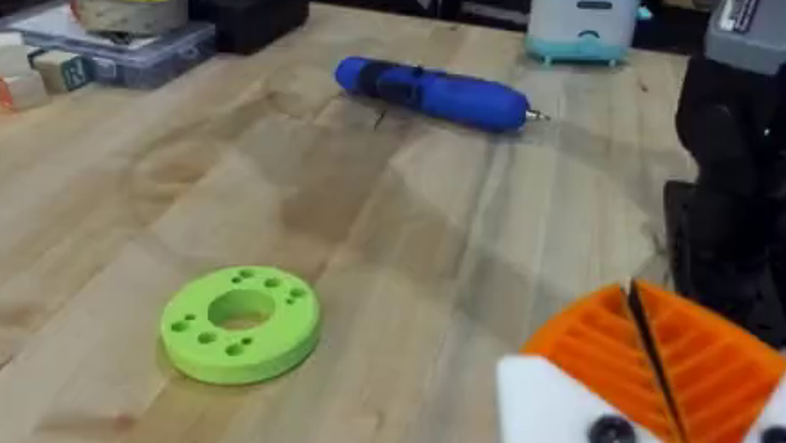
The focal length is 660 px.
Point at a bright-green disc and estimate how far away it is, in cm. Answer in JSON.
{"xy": [241, 317], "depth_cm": 40.3}
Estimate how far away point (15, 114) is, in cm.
59.2
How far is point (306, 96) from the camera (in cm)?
68.0
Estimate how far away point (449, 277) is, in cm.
45.8
